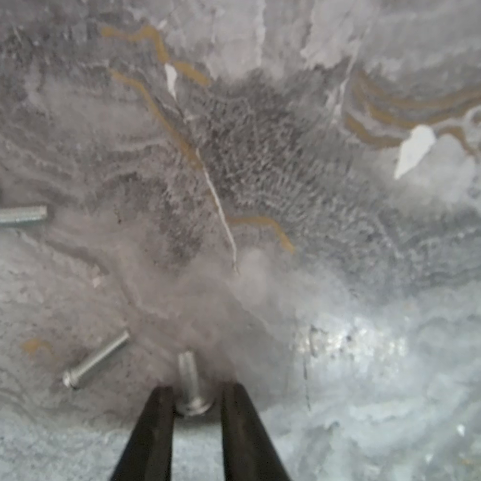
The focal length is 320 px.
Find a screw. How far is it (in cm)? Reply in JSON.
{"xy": [76, 374], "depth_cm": 8.9}
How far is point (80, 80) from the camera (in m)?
0.08
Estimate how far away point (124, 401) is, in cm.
9.6
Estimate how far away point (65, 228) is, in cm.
8.6
